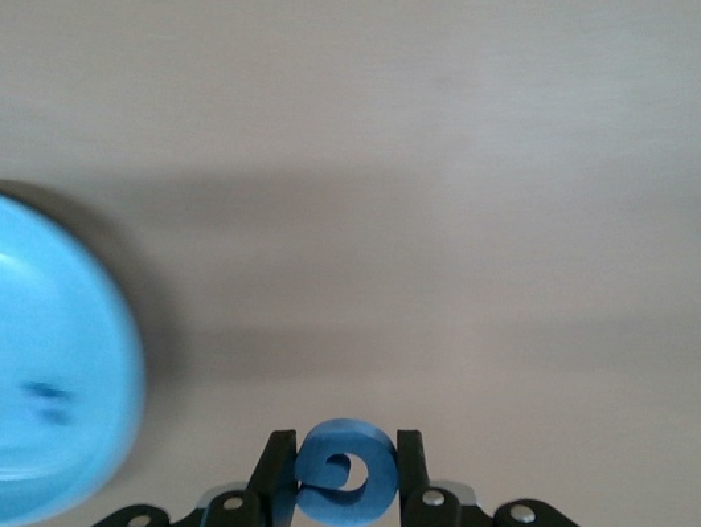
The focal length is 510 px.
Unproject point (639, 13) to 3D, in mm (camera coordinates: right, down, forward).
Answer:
(147, -127, 252)

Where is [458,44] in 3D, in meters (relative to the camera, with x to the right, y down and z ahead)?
(0.055, -0.112, 0.259)

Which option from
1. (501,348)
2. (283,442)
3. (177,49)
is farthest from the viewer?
(501,348)

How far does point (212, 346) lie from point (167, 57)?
0.157m

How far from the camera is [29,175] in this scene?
11.15 inches

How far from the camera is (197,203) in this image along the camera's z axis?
28.2cm

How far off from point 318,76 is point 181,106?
7.3 centimetres

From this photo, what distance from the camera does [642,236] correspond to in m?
0.276

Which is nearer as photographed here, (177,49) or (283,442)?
(283,442)

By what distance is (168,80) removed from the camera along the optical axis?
0.885ft

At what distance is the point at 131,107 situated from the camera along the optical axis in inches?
10.77

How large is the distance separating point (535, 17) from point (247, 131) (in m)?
0.158

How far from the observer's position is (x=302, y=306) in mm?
292

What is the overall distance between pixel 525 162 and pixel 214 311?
19.1cm

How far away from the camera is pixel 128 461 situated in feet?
1.042

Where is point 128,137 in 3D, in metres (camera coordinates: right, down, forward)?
(-0.117, -0.067, 0.277)

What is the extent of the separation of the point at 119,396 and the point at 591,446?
280mm

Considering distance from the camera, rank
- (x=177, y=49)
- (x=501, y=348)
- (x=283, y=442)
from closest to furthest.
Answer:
(x=283, y=442) → (x=177, y=49) → (x=501, y=348)

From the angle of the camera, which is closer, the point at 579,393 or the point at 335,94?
the point at 335,94

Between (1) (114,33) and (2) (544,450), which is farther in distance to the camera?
(2) (544,450)

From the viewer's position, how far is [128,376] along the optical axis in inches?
11.63

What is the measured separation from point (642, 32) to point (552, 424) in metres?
0.223

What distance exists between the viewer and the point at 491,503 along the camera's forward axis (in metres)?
0.314
